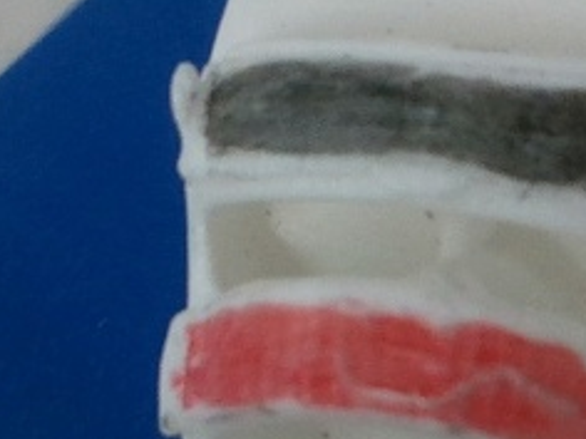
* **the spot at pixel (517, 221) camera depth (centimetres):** 8.9
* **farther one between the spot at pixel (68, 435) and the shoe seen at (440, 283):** spot at pixel (68, 435)
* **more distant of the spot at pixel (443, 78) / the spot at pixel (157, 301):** spot at pixel (157, 301)
